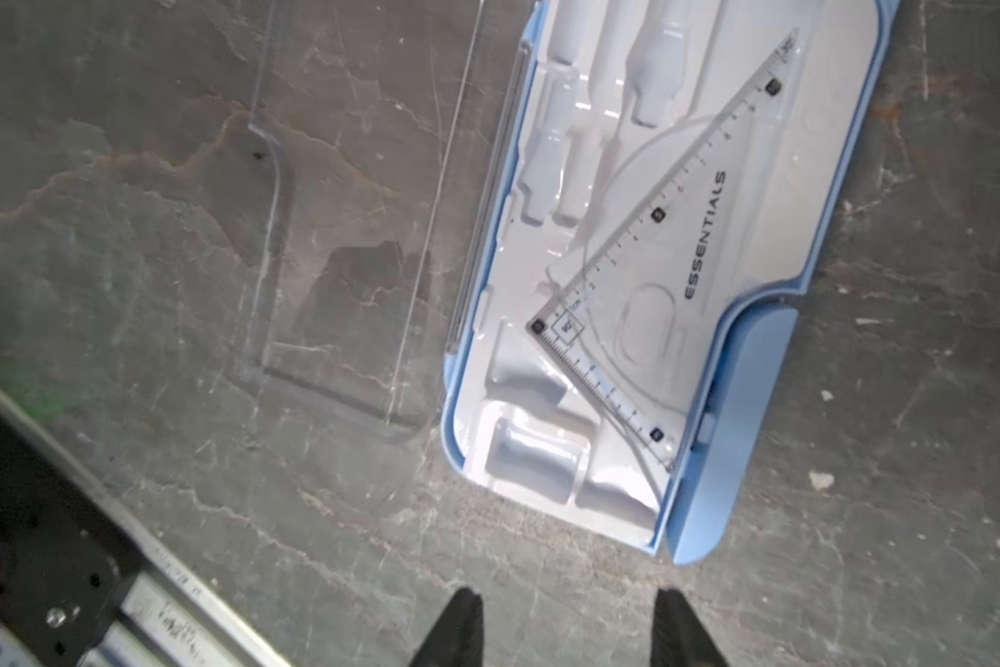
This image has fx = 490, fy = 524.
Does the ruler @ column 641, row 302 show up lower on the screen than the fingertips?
no
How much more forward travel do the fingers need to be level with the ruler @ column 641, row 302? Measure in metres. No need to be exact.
0.08
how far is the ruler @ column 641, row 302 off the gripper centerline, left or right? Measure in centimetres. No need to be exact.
right: 2
